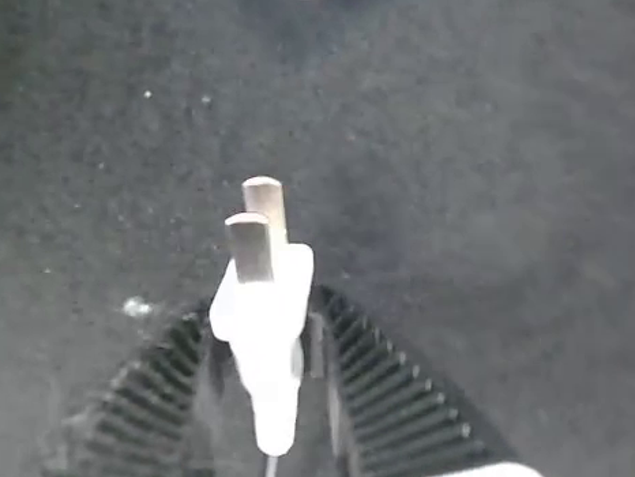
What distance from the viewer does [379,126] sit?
12.4 cm

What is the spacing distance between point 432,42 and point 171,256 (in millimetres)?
71

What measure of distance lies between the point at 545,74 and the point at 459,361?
7.0 cm

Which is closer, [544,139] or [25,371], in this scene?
[544,139]

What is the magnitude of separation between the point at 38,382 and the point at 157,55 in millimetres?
85

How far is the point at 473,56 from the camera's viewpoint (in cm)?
11.9

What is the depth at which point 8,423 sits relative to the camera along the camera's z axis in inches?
6.13

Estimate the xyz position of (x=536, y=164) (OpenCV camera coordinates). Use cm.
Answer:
(4.6, -1.6, 12.9)

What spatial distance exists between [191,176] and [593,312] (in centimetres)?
9.7

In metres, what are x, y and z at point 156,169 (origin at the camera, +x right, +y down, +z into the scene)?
(-0.033, -0.014, 0.128)

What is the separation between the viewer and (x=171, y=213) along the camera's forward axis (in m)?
0.132

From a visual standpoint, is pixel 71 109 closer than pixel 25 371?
Yes

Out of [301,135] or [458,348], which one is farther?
[458,348]

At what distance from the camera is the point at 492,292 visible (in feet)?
0.467

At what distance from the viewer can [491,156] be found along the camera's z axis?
0.128 metres

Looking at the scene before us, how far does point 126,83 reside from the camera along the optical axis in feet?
0.393

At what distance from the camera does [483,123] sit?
125mm
